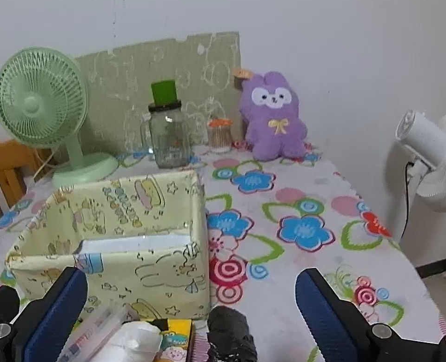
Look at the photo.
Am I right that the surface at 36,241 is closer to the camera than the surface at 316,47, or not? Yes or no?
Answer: yes
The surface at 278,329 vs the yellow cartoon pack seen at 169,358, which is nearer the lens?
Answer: the yellow cartoon pack seen at 169,358
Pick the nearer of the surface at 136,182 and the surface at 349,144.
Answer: the surface at 136,182
